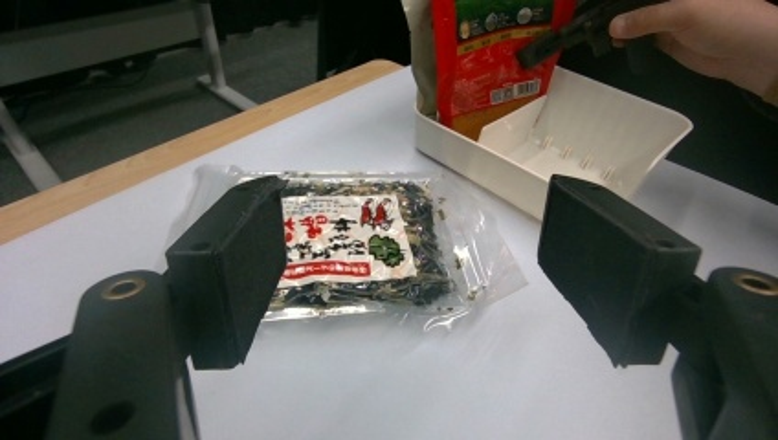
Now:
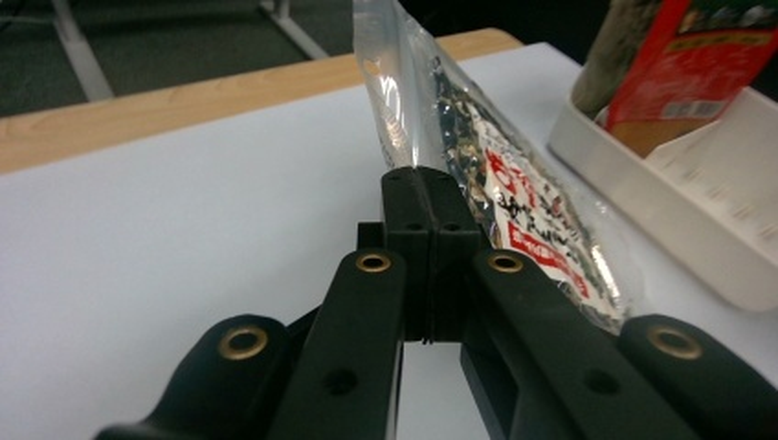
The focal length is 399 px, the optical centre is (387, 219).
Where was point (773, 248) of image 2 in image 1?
[614, 186]
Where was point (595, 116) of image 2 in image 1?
[436, 115]
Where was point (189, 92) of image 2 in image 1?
[103, 174]
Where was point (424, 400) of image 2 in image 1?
[301, 364]
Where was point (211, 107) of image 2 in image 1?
[122, 181]
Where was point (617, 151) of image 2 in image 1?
[456, 138]
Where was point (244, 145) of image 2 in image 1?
[148, 205]
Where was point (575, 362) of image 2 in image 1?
on the gripper
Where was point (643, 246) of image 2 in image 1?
[499, 209]
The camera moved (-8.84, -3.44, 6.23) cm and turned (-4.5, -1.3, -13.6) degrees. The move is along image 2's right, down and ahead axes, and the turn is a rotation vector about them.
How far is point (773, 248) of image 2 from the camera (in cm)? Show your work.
In image 1: (614, 186)
Lens distortion: small
With the camera's turn undone = (614, 186) rotated by (4.5, 1.3, 13.6) degrees = (632, 210)
Parallax in x = 632 − 773 = -141 px
Pixels from centre = 632 − 387 = 245 px
Depth = (focal length × move right − pixels from centre × move ahead) ÷ parallax = (399 × (-8.84) − 245 × 6.23) ÷ (-141) = (-3527.16 − 1526.35) ÷ (-141) = -5053.51 ÷ (-141) = 35.8 cm
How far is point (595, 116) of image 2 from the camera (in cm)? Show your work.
In image 1: (436, 115)
Lens distortion: small
With the camera's turn undone = (436, 115) rotated by (4.5, 1.3, 13.6) degrees = (474, 97)
Parallax in x = 474 − 595 = -121 px
Pixels from centre = 474 − 387 = 87 px
Depth = (focal length × move right − pixels from centre × move ahead) ÷ parallax = (399 × (-8.84) − 87 × 6.23) ÷ (-121) = (-3527.16 − 542.01) ÷ (-121) = -4069.17 ÷ (-121) = 33.6 cm
